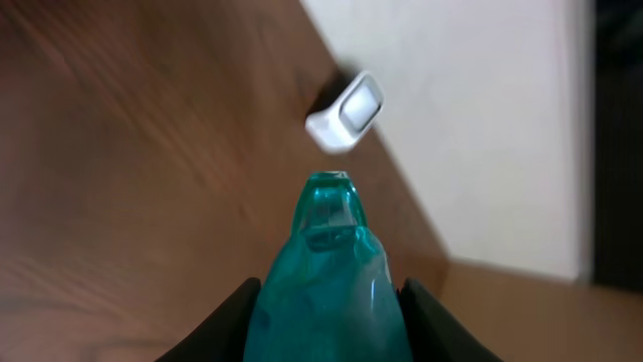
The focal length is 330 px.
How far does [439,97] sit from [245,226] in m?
0.406

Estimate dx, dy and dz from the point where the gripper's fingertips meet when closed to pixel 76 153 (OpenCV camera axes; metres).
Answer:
(-0.255, -0.063, 0.239)

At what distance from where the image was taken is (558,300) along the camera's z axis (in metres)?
0.893

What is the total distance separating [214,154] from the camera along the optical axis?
0.447 metres

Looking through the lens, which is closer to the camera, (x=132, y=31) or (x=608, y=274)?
(x=132, y=31)

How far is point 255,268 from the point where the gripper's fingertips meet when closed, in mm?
441

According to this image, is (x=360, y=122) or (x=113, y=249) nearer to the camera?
(x=113, y=249)

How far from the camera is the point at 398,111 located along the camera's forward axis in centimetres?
66.4

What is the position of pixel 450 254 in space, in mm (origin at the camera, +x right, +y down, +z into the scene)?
(429, 249, 1103)

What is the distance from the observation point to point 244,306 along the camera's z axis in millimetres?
78

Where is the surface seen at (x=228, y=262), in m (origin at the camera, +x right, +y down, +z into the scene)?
(-0.139, 0.118, 0.473)

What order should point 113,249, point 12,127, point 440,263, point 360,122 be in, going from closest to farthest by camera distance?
point 12,127
point 113,249
point 360,122
point 440,263

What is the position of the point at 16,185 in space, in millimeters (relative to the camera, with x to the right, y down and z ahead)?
(-288, 4, 302)

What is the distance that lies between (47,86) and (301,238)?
0.362m

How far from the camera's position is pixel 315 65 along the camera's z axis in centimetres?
58.0

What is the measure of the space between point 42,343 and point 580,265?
106.5 centimetres

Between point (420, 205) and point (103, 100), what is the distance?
77.0 centimetres

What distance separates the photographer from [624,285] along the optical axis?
2.671 feet

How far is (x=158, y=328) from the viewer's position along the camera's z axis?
0.406 m

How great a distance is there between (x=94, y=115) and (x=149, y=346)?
0.281m

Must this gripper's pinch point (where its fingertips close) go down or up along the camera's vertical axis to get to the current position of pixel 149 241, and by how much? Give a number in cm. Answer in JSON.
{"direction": "down", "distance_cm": 3.9}

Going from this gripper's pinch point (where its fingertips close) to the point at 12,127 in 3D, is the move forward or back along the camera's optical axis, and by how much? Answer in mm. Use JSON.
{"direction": "forward", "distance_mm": 202}

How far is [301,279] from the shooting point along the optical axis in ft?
0.260

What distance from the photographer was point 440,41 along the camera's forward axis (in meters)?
0.501

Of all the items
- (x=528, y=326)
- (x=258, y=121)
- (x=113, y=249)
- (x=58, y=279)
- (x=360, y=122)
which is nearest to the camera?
(x=58, y=279)

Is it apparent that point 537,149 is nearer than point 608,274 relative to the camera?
Yes

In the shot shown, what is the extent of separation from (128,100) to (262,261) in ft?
0.970
